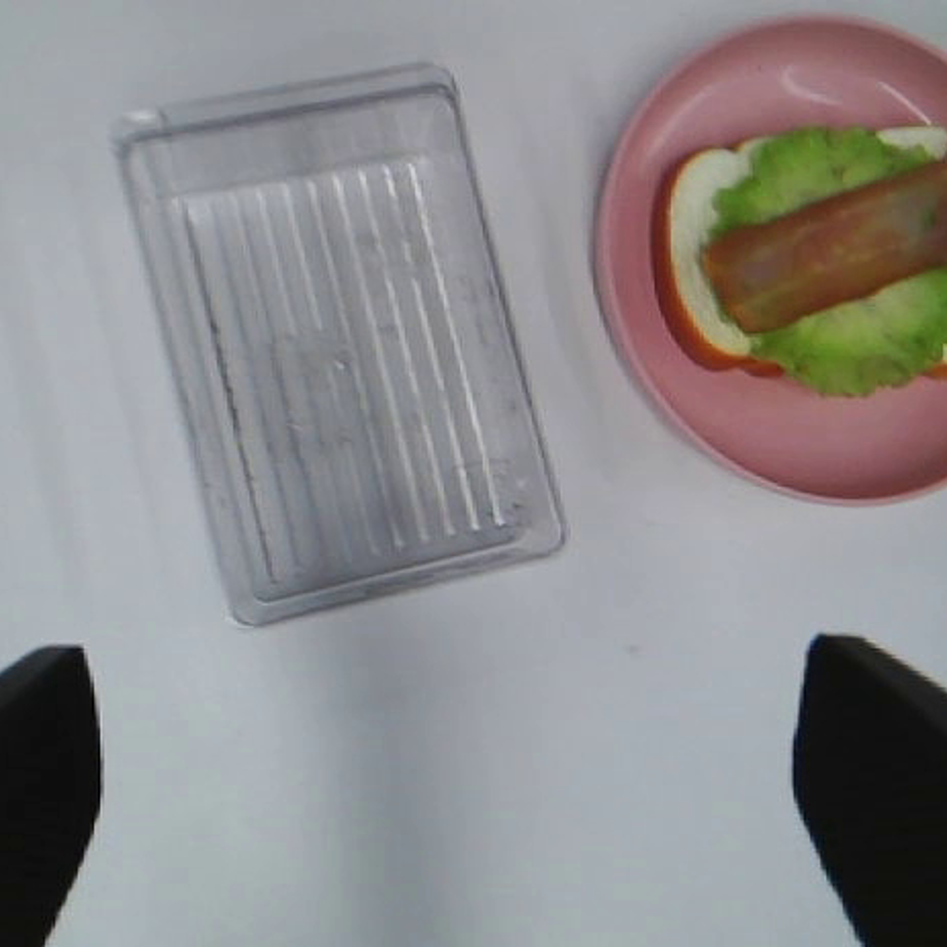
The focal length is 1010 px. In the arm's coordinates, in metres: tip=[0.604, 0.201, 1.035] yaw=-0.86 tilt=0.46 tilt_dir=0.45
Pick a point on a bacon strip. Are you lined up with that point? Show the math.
Bacon strip: at (829, 254)
Where the gripper would land: (339, 581)
Error right in the image ≈ 0.197 m
Error up in the image ≈ 0.137 m
Image right, in the arm's axes = (cos(yaw), sin(yaw)) = (cos(-0.86), sin(-0.86)) = (0.652, -0.758)
Image up, in the arm's axes = (-sin(yaw), cos(yaw)) = (0.758, 0.652)
Move = error right · image right + error up · image up = 0.197 · (0.652, -0.758) + 0.137 · (0.758, 0.652) = (0.232, -0.060) m
New position = tip + move = (0.604, 0.201) + (0.232, -0.060) = (0.836, 0.141) m
Length of the move = √(0.232² + (-0.060)²) = 0.240 m
Lined up (within 0.02 m)? 0.240 ≥ 0.02, so no
